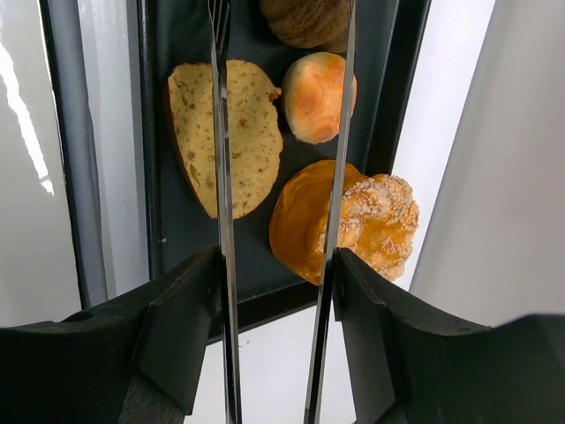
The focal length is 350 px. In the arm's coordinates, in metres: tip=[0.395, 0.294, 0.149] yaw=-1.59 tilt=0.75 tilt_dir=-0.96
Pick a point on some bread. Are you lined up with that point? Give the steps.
Bread: at (256, 139)
Spot straight below the gripper: (172, 171)
Error right in the picture ~ 0.055 m
Error up in the picture ~ 0.019 m
Picture right, in the arm's axes = (cos(yaw), sin(yaw)) = (cos(-1.59), sin(-1.59)) = (-0.019, -1.000)
Picture up, in the arm's axes = (-sin(yaw), cos(yaw)) = (1.000, -0.019)
Move = error right * picture right + error up * picture up = 0.055 * (-0.019, -1.000) + 0.019 * (1.000, -0.019) = (0.018, -0.055) m
New position = tip + move = (0.395, 0.294) + (0.018, -0.055) = (0.413, 0.239) m
Distance to move = sqrt(0.018**2 + (-0.055)**2) = 0.058 m
Lined up (within 0.02 m)? 0.058 >= 0.02, so no
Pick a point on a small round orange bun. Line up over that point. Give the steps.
Small round orange bun: at (312, 83)
Spot straight below the gripper: (172, 171)
Error right in the picture ~ 0.096 m
Error up in the picture ~ 0.054 m
Picture right, in the arm's axes = (cos(yaw), sin(yaw)) = (cos(-1.59), sin(-1.59)) = (-0.019, -1.000)
Picture up, in the arm's axes = (-sin(yaw), cos(yaw)) = (1.000, -0.019)
Move = error right * picture right + error up * picture up = 0.096 * (-0.019, -1.000) + 0.054 * (1.000, -0.019) = (0.052, -0.097) m
New position = tip + move = (0.395, 0.294) + (0.052, -0.097) = (0.447, 0.197) m
Distance to move = sqrt(0.052**2 + (-0.097)**2) = 0.110 m
Lined up before moving (within 0.02 m)? 0.110 >= 0.02, so no
